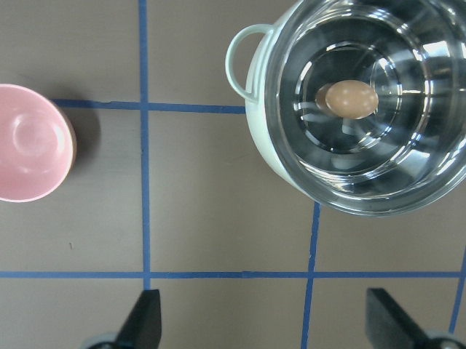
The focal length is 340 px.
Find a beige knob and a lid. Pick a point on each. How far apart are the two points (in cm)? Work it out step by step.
Beige knob: pixel (350, 98), depth ≈ 35.5 cm
Lid: pixel (386, 163), depth ≈ 39.6 cm
Offset in the image plane ≈ 8.7 cm
Depth offset = 39.6 - 35.5 = 4.1 cm
Distance = sqrt(offset in the image plane^2 + depth offset^2) = sqrt(8.7^2 + 4.1^2) = 9.6 cm
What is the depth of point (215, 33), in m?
0.416
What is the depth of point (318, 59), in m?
0.384
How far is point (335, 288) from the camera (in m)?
0.499
